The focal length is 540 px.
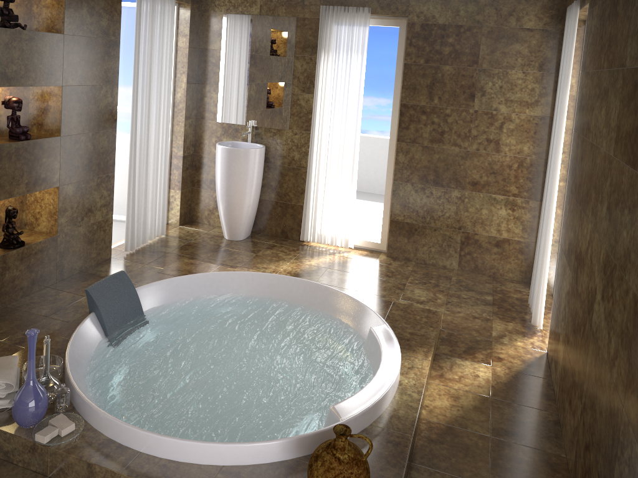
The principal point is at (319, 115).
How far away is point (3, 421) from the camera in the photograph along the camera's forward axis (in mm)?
2250

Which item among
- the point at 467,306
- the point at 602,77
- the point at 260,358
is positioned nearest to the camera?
the point at 602,77

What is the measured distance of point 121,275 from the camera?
11.0 feet

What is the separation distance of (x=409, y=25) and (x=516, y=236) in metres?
2.03

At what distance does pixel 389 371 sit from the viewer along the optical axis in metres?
2.70

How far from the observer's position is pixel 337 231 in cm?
504

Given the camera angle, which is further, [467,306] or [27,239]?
[467,306]

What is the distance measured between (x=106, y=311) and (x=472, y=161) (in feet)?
10.1

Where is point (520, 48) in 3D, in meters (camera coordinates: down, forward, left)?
(-0.55, 4.48, -1.68)

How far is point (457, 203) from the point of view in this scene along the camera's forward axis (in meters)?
4.72

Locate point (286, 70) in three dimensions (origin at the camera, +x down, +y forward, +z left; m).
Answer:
(-0.43, 5.13, 0.31)

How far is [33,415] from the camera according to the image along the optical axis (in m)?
2.20

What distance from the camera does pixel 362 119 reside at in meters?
20.4

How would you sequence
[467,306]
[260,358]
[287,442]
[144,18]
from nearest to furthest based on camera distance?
[287,442] < [260,358] < [467,306] < [144,18]

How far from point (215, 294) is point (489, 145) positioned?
8.33 feet

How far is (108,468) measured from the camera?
204 centimetres

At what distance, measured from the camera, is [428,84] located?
4731 mm

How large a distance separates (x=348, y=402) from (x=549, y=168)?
2295mm

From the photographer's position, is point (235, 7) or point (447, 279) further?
point (235, 7)

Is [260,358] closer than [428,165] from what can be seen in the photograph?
Yes

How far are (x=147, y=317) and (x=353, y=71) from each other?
105 inches

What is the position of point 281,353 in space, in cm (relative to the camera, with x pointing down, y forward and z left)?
(134, 302, 21)

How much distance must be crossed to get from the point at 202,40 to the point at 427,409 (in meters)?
3.88
